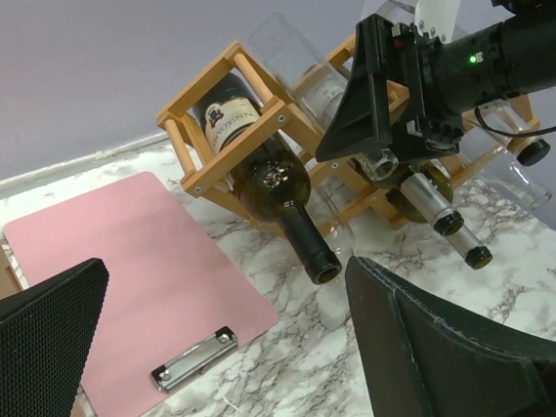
larger camera distance the spot at <508, 42> or the spot at <292, 79>	the spot at <292, 79>
larger camera distance the spot at <57, 120> or the spot at <225, 76>	the spot at <57, 120>
larger camera distance the spot at <395, 92> or the spot at <471, 343>	the spot at <395, 92>
distance the spot at <508, 42> to the spot at <415, 201>	19 centimeters
d(the spot at <292, 79>, the spot at <471, 343>)	45 centimeters
